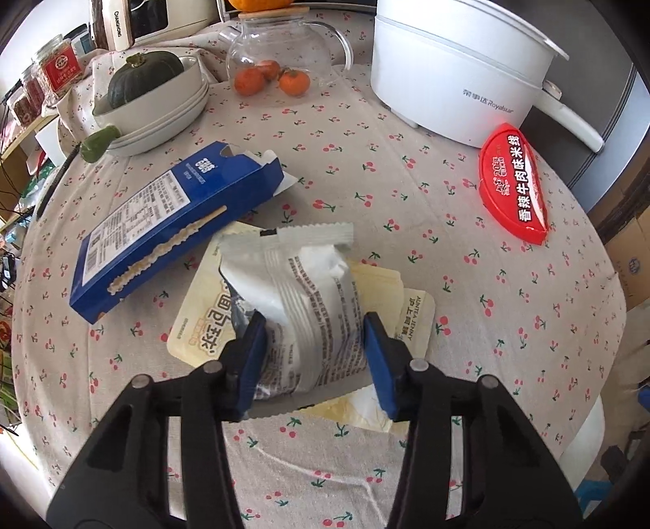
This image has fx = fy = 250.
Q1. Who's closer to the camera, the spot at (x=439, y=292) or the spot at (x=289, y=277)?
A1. the spot at (x=289, y=277)

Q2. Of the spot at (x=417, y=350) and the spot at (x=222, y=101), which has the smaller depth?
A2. the spot at (x=417, y=350)

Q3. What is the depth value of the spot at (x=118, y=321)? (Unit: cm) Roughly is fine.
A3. approximately 14 centimetres

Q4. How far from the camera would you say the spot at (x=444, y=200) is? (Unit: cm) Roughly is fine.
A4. approximately 20 centimetres

